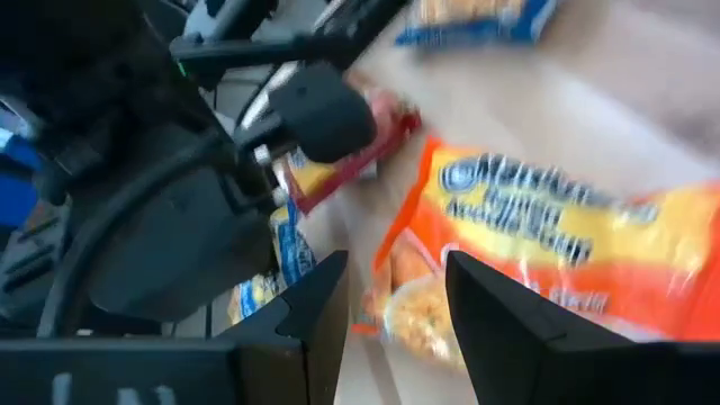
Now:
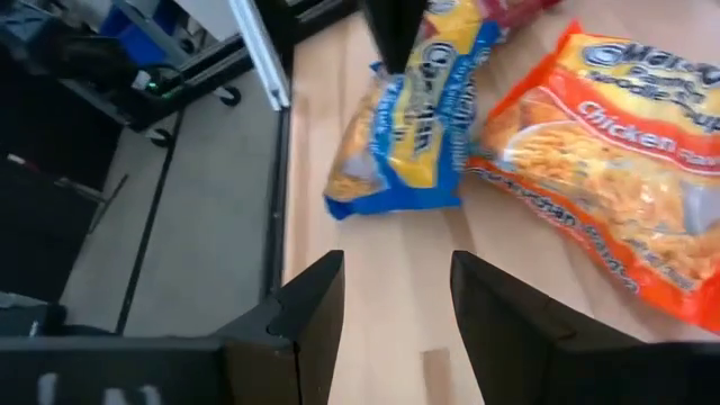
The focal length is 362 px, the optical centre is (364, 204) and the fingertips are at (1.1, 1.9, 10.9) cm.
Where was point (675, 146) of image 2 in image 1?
[540, 288]
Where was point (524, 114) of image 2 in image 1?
[395, 270]
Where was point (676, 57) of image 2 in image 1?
[525, 167]
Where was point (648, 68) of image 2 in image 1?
[499, 187]
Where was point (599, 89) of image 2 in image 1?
[457, 225]
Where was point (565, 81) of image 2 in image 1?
[427, 219]
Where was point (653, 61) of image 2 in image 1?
[503, 177]
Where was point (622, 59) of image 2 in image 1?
[476, 178]
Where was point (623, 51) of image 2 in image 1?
[477, 167]
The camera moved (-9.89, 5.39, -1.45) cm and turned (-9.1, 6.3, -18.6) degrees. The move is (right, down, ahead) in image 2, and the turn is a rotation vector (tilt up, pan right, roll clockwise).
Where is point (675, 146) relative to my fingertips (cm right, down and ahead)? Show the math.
In image 1: (540, 288)
Lens distortion: small
Corrected for the turn = (540, 288) rotated by (9.1, -6.3, 18.6) degrees = (465, 269)
Parallax in x = 465 - 675 = -210 px
Pixels from centre = 465 - 364 = 101 px
Depth = (focal length * move right - pixels from centre * move ahead) / parallax = (362 * (-9.89) - 101 * (-1.45)) / (-210) = (-3580.18 - (-146.45)) / (-210) = -3433.73 / (-210) = 16.4 cm
Right of the camera ≈ 14.3 cm
Down from the camera ≈ -2.6 cm
Offset = (right, down, depth) - fingertips = (14.3, -2.6, 16.4) - (1.1, 1.9, 10.9) = (13.2, -4.5, 5.5) cm
Between the fingers? no
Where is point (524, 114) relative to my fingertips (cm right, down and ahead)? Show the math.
In image 1: (395, 270)
Lens distortion: small
Corrected for the turn = (395, 270) rotated by (9.1, -6.3, 18.6) degrees = (342, 213)
Parallax in x = 342 - 524 = -182 px
Pixels from centre = 342 - 364 = -22 px
Depth = (focal length * move right - pixels from centre * move ahead) / parallax = (362 * (-9.89) - (-22) * (-1.45)) / (-182) = (-3580.18 - 31.9) / (-182) = -3612.08 / (-182) = 19.8 cm
Right of the camera ≈ 8.9 cm
Down from the camera ≈ -5.0 cm
Offset = (right, down, depth) - fingertips = (8.9, -5.0, 19.8) - (1.1, 1.9, 10.9) = (7.8, -6.9, 8.9) cm
Between the fingers? no
